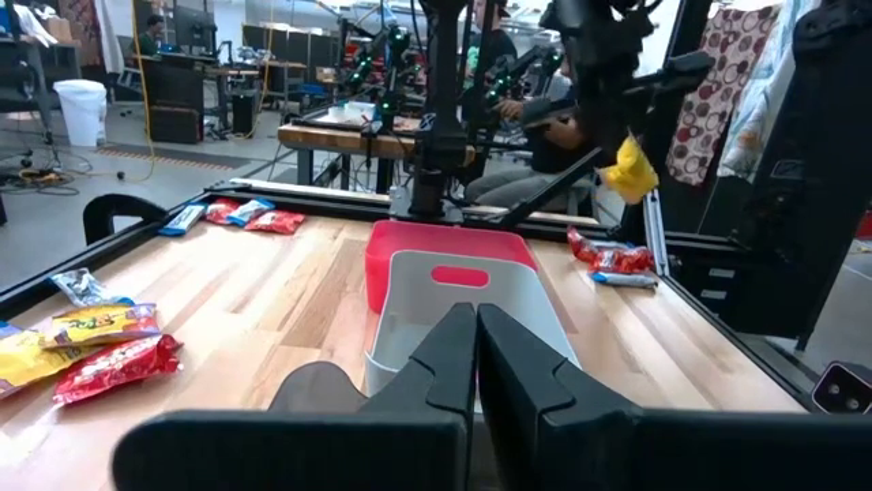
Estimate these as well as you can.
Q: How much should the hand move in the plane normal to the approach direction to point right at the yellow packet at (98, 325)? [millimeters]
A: left: 298 mm, then down: 131 mm
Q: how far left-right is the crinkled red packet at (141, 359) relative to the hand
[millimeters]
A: left: 239 mm
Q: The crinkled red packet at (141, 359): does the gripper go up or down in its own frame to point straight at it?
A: down
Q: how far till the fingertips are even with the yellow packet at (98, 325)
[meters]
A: about 0.227 m
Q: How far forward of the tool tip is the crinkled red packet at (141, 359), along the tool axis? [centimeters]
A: about 18.9 cm
